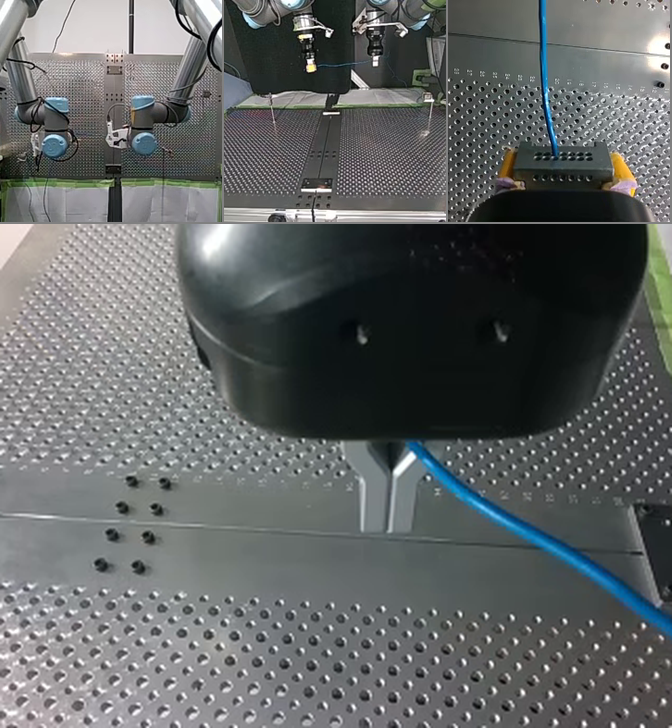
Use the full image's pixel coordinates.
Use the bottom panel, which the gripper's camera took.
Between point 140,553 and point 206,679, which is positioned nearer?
point 206,679

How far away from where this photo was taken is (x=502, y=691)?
0.455 metres

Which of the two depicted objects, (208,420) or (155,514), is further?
(208,420)

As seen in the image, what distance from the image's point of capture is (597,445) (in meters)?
0.620

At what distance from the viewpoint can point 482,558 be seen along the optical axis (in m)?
0.530

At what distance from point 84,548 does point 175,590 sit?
0.298ft

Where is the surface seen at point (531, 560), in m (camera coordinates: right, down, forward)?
(0.163, 0.071, 0.530)

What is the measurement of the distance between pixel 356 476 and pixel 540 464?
17.5cm

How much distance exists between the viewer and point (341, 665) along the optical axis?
465 mm

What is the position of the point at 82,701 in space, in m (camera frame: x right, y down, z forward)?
(-0.178, 0.159, 0.446)

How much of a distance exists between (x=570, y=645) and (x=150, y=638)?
0.317 metres

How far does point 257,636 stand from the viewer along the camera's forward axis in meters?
0.481

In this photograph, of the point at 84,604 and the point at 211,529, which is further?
the point at 211,529

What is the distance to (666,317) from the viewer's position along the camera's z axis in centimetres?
75.9

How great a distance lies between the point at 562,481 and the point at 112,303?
549 millimetres

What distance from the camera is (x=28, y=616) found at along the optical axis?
1.610 ft

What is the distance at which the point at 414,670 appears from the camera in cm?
46.4
